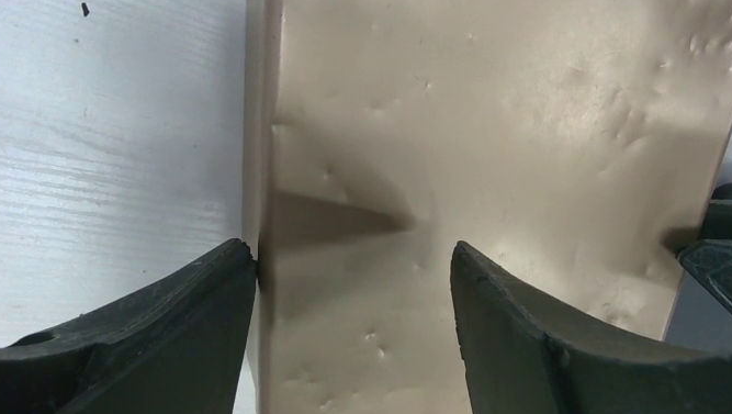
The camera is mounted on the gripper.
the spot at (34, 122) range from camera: 16.1 cm.
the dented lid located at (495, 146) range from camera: 15.6 cm.
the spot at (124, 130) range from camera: 17.2 cm.
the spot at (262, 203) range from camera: 14.1 cm.
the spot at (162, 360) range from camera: 8.4 cm.
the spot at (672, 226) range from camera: 19.5 cm.
